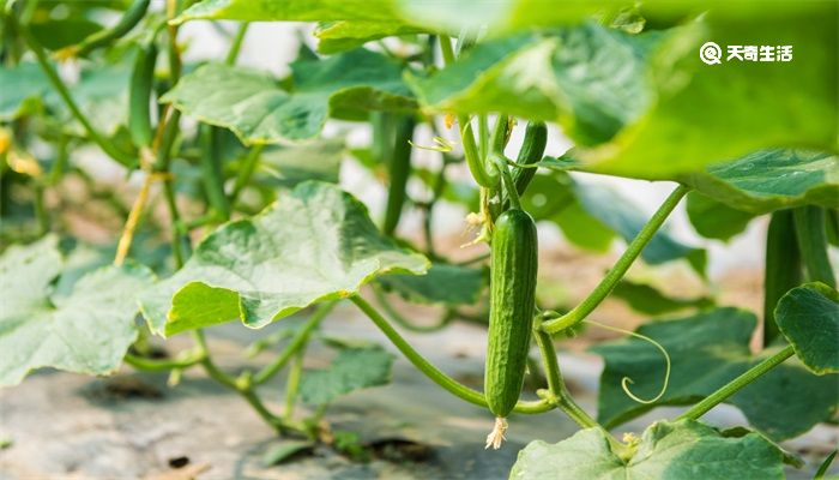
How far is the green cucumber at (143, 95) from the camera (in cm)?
160.4
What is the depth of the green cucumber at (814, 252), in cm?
150.5
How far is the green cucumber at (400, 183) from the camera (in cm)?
168.4
